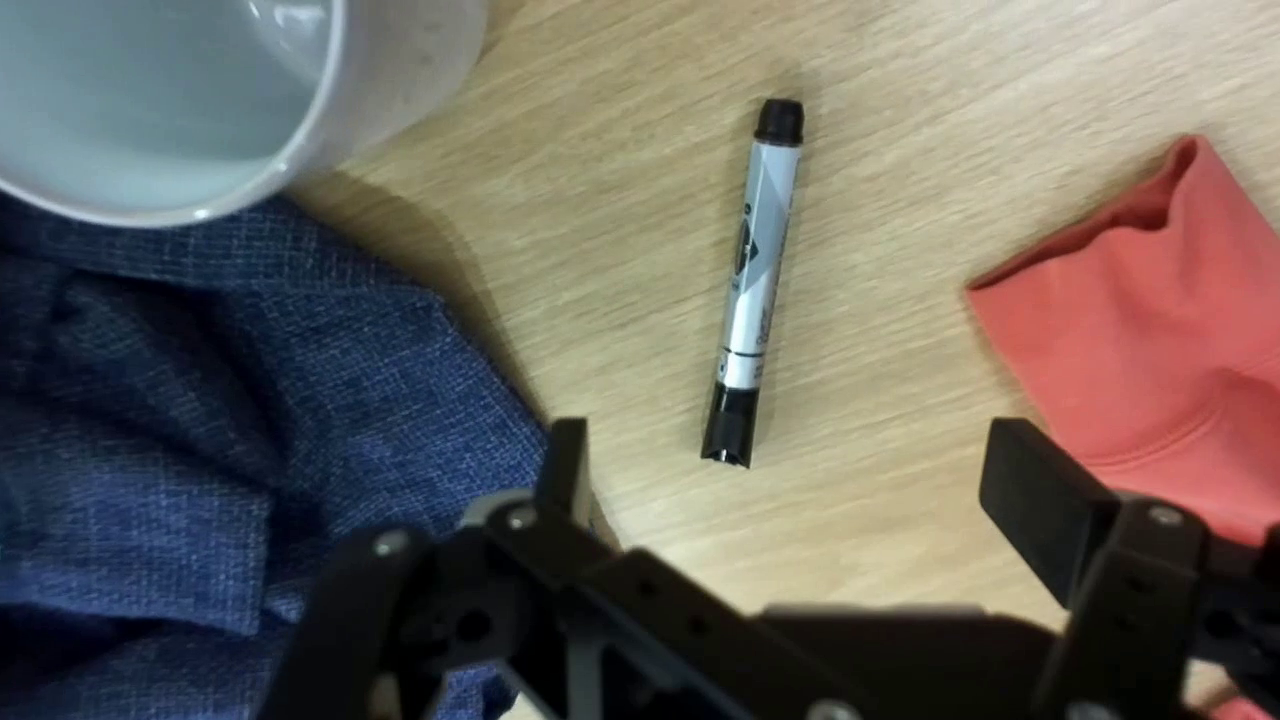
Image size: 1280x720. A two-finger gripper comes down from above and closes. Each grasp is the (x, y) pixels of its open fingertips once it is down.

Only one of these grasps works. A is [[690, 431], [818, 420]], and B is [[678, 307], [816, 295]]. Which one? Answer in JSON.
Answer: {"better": "B", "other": "off_balance"}

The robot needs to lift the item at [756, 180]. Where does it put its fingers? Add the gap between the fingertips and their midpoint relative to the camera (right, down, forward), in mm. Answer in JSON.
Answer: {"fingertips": [[696, 286], [802, 296]], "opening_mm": 38, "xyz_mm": [37, -26, 260]}

